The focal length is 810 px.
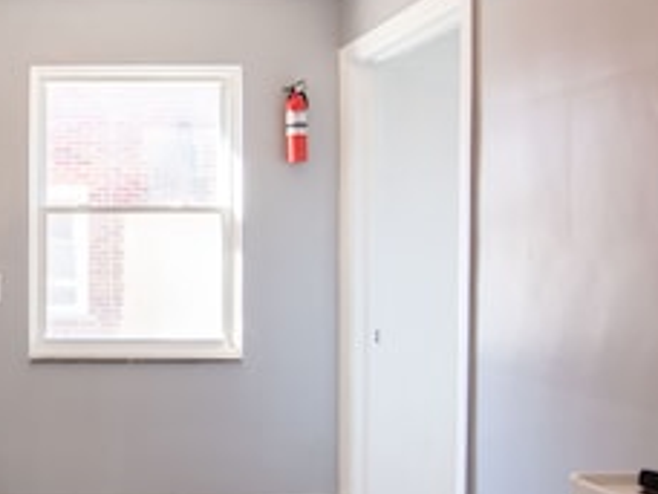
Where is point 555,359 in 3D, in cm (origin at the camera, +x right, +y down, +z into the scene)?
(57, 31, 248)

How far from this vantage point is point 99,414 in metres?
3.56

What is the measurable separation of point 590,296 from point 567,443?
1.36ft

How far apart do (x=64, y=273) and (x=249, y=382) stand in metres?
0.99

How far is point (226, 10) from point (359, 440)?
2.06 metres

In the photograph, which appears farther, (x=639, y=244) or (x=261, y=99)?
(x=261, y=99)

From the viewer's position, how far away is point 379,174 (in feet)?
12.5

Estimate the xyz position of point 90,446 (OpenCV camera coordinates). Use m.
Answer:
(-1.09, 0.91, 3.54)

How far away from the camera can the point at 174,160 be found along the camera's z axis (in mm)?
3735

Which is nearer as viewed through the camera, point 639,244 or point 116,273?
point 639,244

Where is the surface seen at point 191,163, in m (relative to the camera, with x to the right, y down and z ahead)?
(-0.65, -0.39, 3.76)

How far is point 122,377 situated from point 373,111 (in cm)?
164

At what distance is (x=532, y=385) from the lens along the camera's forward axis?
2.58 metres

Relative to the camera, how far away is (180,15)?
3.70 m

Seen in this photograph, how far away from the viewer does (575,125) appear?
7.85 ft

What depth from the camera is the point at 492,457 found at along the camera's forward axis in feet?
9.11

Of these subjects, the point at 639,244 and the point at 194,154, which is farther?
the point at 194,154

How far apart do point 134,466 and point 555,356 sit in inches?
78.0

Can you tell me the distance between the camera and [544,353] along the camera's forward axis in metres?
2.52

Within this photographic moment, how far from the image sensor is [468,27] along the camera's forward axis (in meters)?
2.86

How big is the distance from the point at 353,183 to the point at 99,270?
121cm
